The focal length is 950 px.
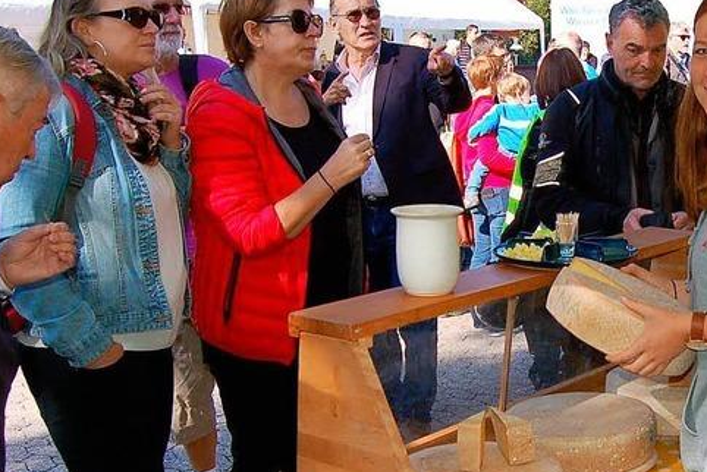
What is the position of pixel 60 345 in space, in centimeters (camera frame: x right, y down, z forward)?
(-56, 21, 183)

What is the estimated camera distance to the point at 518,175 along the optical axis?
12.1 ft

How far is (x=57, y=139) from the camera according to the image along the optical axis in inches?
72.5

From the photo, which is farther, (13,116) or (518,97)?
(518,97)

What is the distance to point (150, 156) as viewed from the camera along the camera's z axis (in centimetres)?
206

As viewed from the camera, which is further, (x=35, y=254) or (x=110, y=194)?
(x=110, y=194)

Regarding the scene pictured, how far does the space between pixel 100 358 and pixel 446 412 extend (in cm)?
72

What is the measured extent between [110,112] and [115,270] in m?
0.33

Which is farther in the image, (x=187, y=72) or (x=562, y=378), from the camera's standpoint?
(x=187, y=72)

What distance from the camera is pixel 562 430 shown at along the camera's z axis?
5.98 ft

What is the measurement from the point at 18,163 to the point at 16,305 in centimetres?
53

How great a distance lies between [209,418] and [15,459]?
1255 millimetres

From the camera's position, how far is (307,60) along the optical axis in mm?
2328

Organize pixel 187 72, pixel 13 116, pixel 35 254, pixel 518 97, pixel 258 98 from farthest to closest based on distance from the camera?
pixel 518 97
pixel 187 72
pixel 258 98
pixel 35 254
pixel 13 116

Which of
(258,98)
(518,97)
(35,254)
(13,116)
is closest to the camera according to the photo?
(13,116)

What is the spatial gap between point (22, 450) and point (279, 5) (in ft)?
8.68

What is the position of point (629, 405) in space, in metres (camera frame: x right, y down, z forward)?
(0.57, 0.35, 1.93)

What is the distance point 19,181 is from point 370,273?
5.77 ft

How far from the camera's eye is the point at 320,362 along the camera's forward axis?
1.55 m

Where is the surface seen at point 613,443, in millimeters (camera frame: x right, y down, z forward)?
(481, 383, 1742)

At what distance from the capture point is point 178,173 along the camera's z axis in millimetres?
2164

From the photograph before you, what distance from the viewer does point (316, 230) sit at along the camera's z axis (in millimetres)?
2329

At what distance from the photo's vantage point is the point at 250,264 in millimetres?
2202
